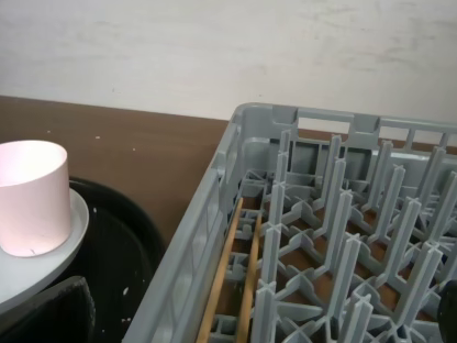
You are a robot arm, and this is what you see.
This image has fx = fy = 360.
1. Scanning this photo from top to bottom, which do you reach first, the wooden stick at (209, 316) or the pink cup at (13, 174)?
the pink cup
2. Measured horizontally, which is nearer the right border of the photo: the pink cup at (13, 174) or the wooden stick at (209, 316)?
the wooden stick
